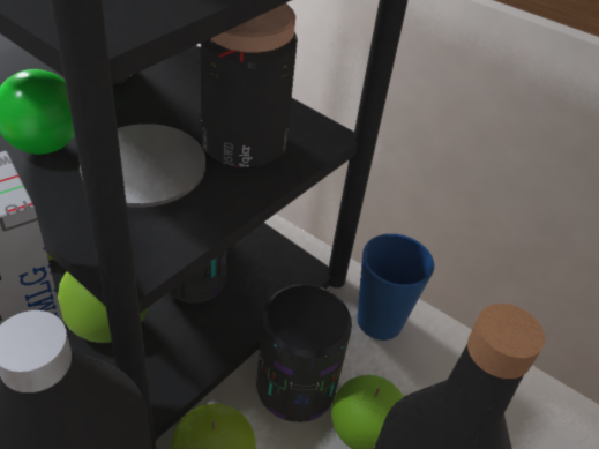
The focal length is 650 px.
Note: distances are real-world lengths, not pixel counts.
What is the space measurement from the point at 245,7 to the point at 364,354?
0.40m

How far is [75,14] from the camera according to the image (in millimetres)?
260

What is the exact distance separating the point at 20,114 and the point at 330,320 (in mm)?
291

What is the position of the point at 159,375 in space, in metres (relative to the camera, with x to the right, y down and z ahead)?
(-0.128, 0.139, 0.591)

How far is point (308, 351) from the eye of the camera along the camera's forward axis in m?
0.51

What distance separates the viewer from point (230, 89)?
0.47 meters

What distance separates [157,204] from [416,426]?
24.8 cm

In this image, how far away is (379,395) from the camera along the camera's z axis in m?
0.55

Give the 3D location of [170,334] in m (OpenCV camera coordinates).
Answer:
(-0.125, 0.106, 0.624)

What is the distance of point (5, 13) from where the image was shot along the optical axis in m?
0.32

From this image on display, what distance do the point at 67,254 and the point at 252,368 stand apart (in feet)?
0.79

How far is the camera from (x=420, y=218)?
1043 mm

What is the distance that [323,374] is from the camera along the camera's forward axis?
1.758 ft

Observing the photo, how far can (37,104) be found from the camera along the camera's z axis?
0.47m

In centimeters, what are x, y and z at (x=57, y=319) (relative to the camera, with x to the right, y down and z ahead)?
(-10.3, 4.0, 27.0)

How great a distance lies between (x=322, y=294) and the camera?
0.55m
